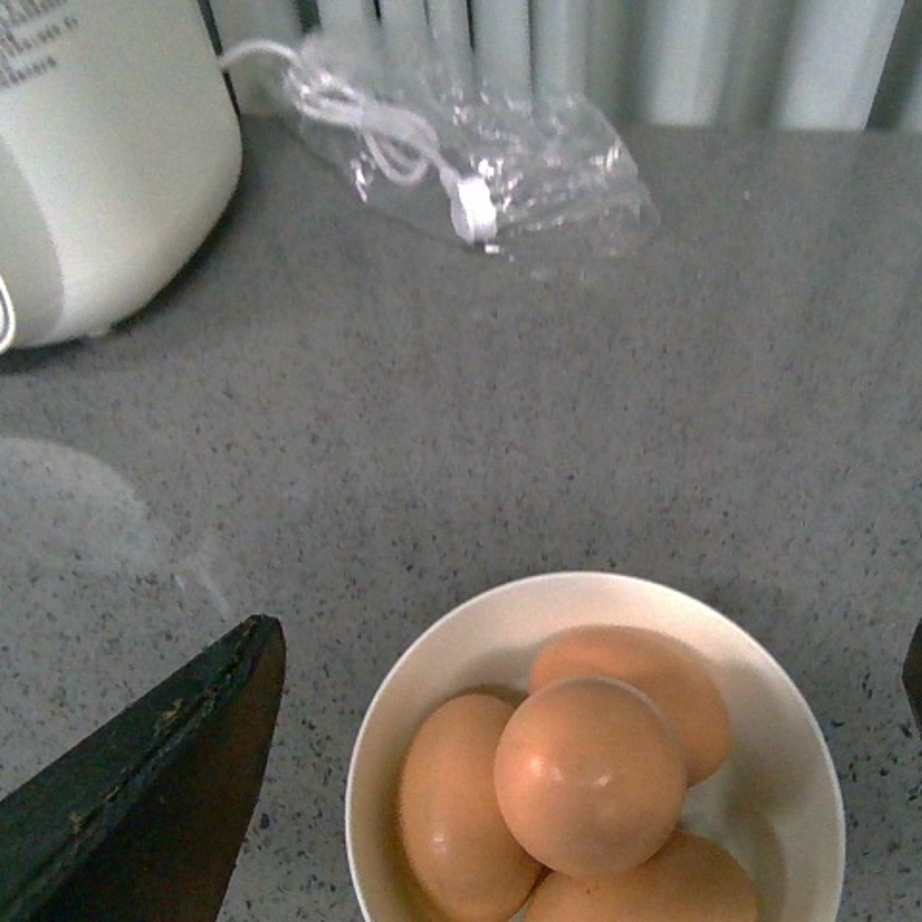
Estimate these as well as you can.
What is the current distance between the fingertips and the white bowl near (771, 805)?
0.125 m
